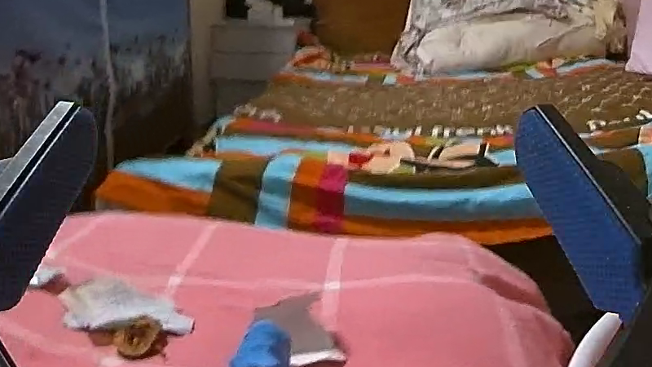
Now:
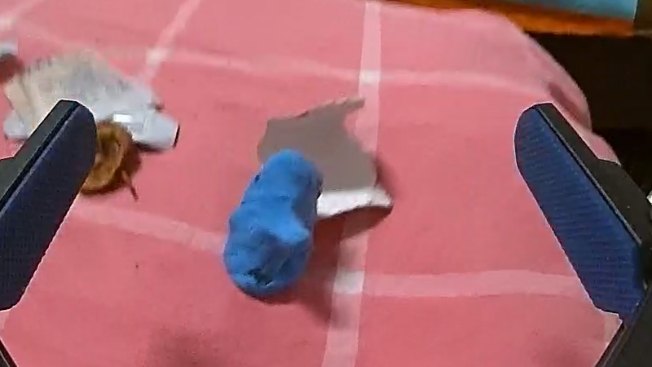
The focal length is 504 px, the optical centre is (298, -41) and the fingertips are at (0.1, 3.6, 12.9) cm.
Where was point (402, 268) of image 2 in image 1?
out of view
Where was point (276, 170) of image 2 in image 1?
[258, 331]
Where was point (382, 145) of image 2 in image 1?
[339, 326]
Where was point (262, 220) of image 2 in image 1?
[250, 359]
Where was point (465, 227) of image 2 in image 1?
out of view
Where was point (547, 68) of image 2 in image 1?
[488, 265]
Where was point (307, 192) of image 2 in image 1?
[279, 343]
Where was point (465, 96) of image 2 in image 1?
[404, 290]
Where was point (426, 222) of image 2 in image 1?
[372, 366]
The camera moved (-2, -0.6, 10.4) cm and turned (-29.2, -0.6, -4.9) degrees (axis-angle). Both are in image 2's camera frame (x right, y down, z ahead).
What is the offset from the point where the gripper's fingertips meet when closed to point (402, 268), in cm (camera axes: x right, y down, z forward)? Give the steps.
Same point in image 1: out of view, so can't triangulate
Depth by eye: about 14.1 cm
Right of the camera: about 3.4 cm
Down from the camera: about 10.2 cm
From the fingertips = (right, down, depth) - fingertips = (3.4, 10.2, 14.1) - (0.1, 3.6, 12.9) = (3.3, 6.6, 1.2) cm
Between the fingers? no
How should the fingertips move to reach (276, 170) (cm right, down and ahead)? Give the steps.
Same point in image 1: (258, 331)
Lens distortion: too large to triangulate
Depth by eye: about 14.4 cm
Right of the camera: about -0.7 cm
Down from the camera: about 6.4 cm
From the fingertips = (right, down, depth) - fingertips = (-0.7, 6.4, 14.4) - (0.1, 3.6, 12.9) = (-0.8, 2.8, 1.5) cm
Between the fingers? no
